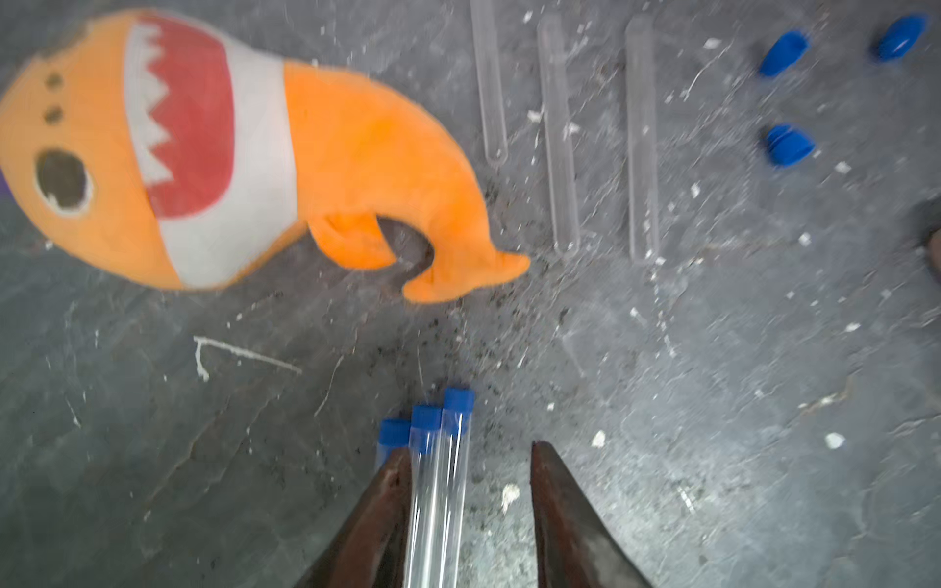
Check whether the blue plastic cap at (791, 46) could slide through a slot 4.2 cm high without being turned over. yep
